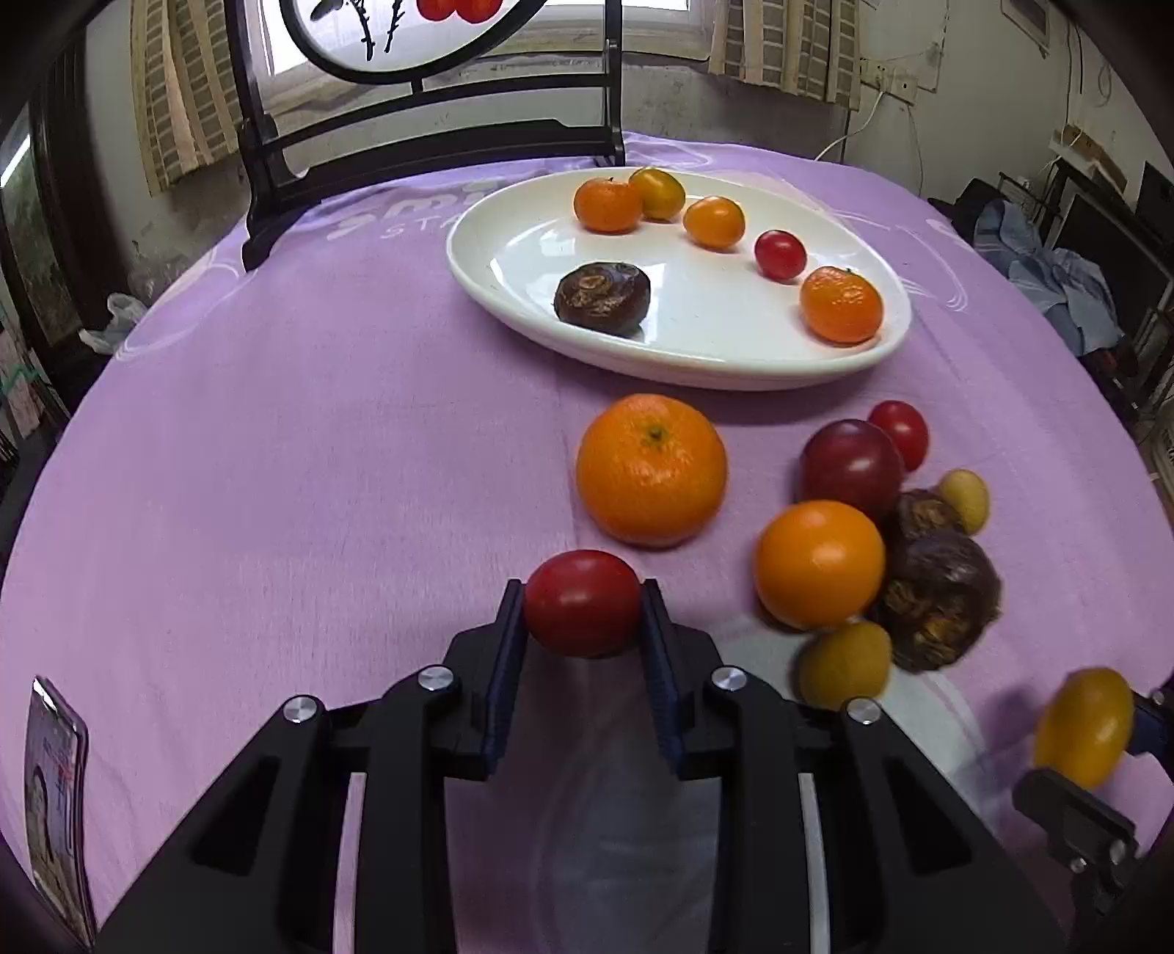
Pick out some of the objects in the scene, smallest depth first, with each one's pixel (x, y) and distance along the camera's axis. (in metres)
dark brown dried fruit: [940, 591], 0.094 m
dark brown dried fruit: [916, 514], 0.123 m
dark brown dried fruit: [613, 298], 0.173 m
white oval plate: [712, 320], 0.202 m
black metal chair: [279, 197], 0.310 m

